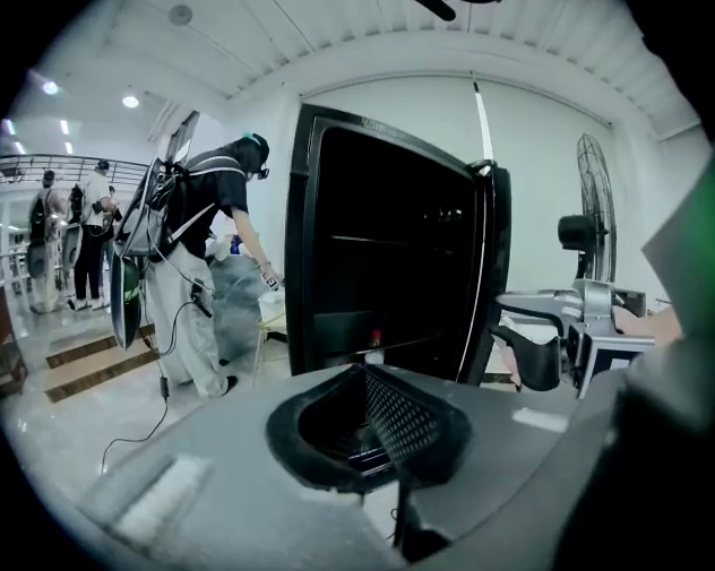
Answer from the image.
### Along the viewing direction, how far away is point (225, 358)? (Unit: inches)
It's 41.4 in away.

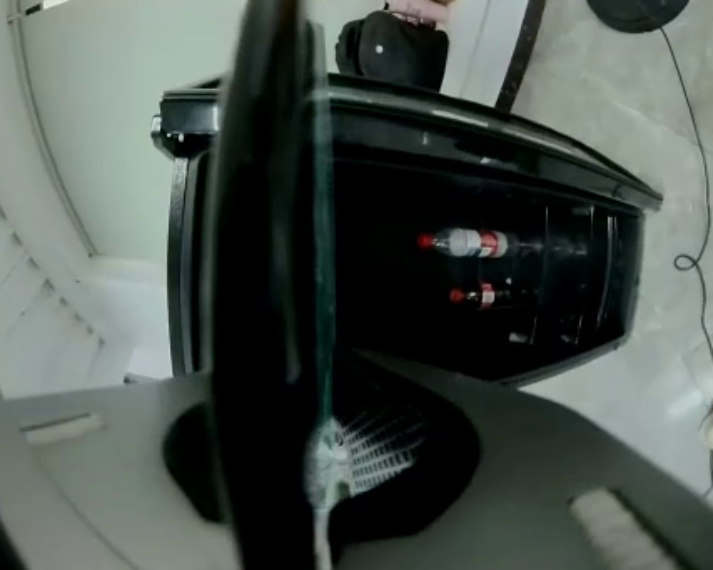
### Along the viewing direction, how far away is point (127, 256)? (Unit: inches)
It's 58.9 in away.

